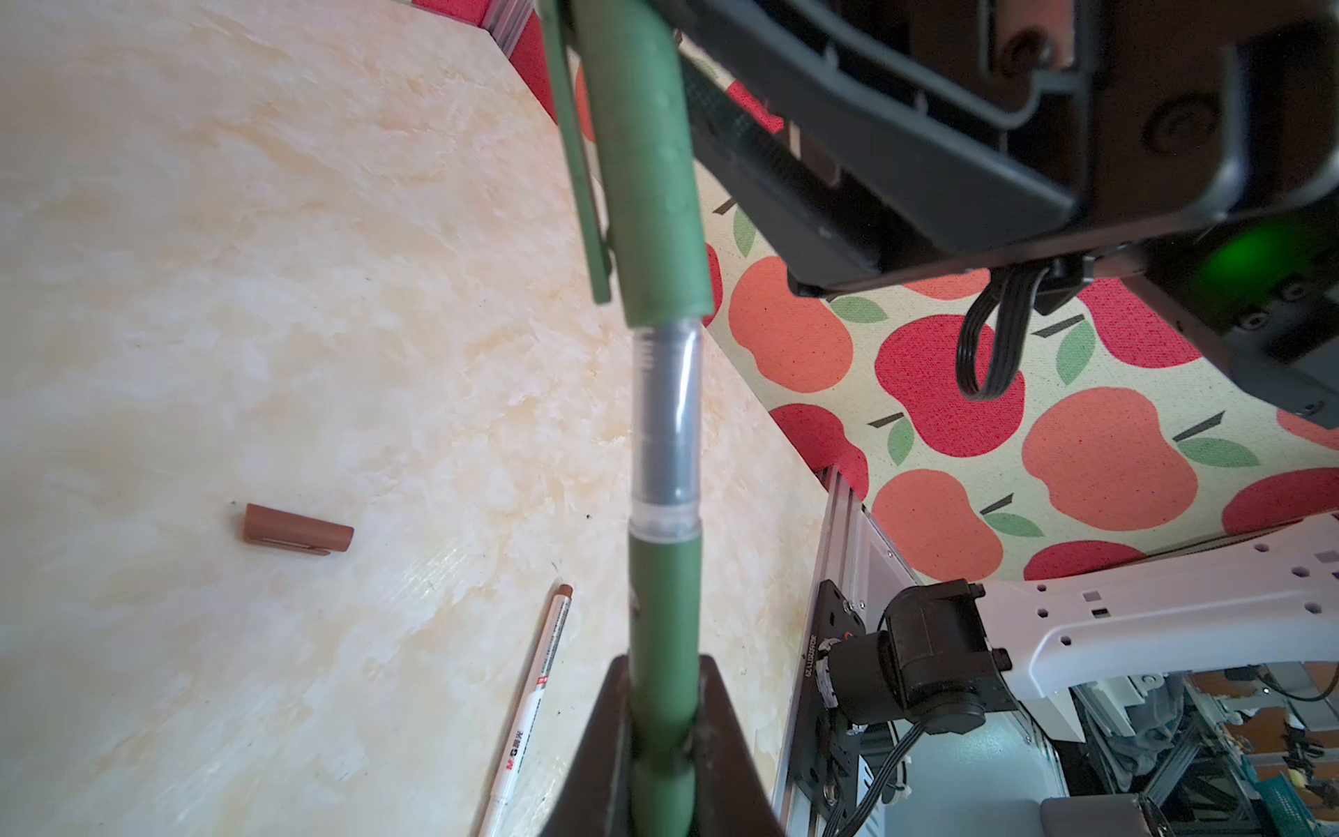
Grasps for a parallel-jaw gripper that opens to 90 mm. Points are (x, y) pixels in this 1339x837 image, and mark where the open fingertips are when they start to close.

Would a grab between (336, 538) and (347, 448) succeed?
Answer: No

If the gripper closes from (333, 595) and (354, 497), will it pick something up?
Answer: Yes

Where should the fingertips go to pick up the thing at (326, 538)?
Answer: [[279, 573], [310, 501]]

